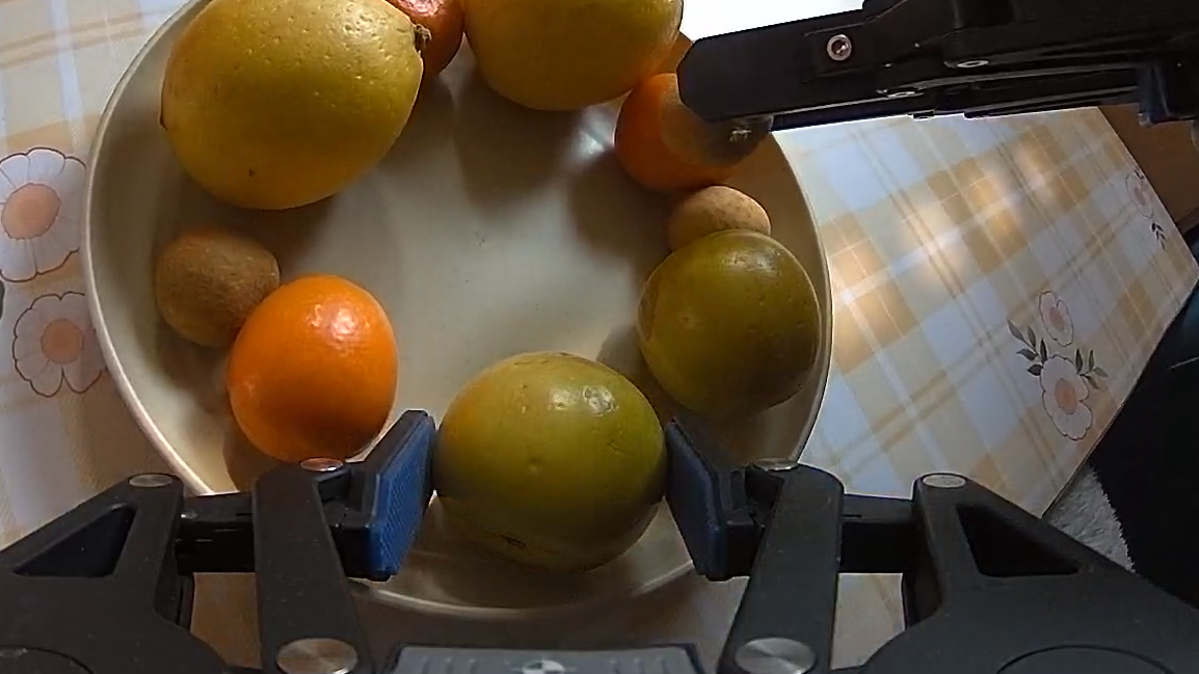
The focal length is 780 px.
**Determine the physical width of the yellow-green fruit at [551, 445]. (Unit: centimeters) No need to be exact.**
4

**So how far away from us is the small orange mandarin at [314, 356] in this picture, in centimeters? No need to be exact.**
15

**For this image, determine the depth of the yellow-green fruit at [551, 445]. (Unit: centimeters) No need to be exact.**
13

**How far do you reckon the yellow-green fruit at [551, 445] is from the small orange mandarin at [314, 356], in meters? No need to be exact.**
0.05

